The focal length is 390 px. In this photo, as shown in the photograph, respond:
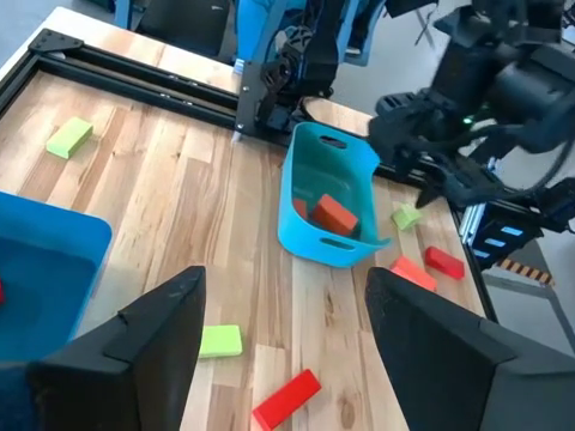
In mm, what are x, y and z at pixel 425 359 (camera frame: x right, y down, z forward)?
(27, 29, 79)

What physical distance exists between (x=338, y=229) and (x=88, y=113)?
39.4cm

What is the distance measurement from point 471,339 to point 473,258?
26.52 inches

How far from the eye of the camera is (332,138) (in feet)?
2.014

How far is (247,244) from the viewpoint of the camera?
0.507m

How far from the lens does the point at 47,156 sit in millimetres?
463

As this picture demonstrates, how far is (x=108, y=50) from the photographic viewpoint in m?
0.627

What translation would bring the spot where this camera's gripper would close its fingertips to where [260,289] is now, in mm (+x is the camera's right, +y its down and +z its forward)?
(-36, 70, 365)

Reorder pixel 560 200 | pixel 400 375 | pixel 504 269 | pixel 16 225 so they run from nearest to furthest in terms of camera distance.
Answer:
pixel 400 375 → pixel 16 225 → pixel 560 200 → pixel 504 269

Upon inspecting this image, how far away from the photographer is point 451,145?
420 millimetres

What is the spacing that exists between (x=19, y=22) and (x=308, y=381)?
7.520 feet

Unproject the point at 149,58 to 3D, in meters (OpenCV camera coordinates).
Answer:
(-0.242, -0.274, 0.658)

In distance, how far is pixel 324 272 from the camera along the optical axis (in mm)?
530

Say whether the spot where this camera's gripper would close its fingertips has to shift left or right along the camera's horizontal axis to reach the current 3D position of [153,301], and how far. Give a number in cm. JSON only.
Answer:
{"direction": "left", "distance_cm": 2.9}

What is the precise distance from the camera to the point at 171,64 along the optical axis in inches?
26.47

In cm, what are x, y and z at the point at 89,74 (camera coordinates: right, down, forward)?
(-29.7, -21.0, 55.7)

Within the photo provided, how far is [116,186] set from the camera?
0.479m

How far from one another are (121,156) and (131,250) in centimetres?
15.0

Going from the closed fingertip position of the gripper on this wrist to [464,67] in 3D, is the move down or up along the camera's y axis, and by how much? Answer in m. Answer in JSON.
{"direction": "up", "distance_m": 0.165}

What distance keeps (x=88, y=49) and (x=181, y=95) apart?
15.9 cm

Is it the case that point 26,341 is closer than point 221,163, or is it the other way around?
point 26,341

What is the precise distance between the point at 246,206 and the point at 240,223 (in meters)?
0.033

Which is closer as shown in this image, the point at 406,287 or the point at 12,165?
the point at 406,287

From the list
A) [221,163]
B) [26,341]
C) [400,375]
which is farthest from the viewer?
[221,163]

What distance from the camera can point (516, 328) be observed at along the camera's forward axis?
2.052 m

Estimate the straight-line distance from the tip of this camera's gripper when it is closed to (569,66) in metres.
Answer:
0.365

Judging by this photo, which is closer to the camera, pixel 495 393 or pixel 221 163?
pixel 495 393
